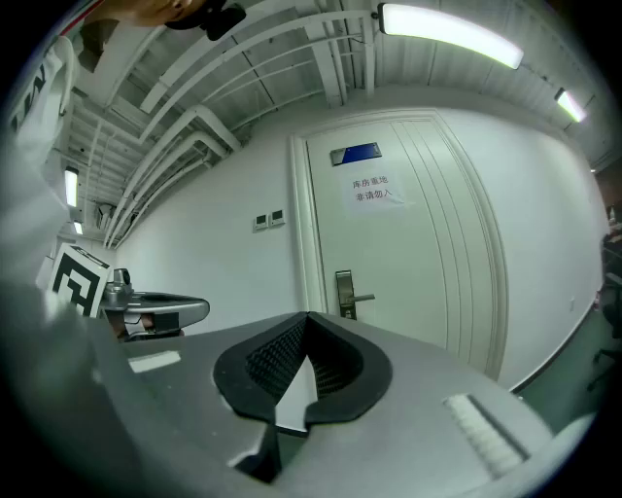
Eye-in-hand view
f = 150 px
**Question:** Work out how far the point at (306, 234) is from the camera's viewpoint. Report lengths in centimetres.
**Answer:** The camera is 72.4 centimetres from the point at (306, 234).

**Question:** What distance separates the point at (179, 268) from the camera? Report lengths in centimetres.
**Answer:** I'd say 103.6 centimetres.

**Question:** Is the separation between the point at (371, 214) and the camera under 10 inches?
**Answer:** no

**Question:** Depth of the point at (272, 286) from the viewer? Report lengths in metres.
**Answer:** About 0.748 metres.

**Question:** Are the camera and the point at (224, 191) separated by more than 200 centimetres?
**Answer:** no

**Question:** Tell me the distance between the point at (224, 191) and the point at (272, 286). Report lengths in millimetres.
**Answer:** roughly 823 millimetres

